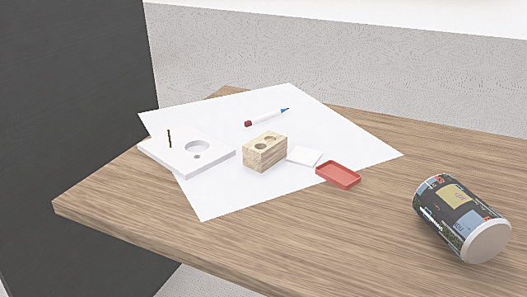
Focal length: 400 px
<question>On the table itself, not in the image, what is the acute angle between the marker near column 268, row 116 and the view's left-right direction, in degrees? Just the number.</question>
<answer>40</answer>
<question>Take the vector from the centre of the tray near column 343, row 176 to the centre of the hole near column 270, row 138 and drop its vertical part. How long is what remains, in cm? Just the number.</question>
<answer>13</answer>
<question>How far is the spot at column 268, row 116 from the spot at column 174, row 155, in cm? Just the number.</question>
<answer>24</answer>
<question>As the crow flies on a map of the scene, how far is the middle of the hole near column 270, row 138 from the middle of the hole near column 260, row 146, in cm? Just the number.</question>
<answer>3</answer>
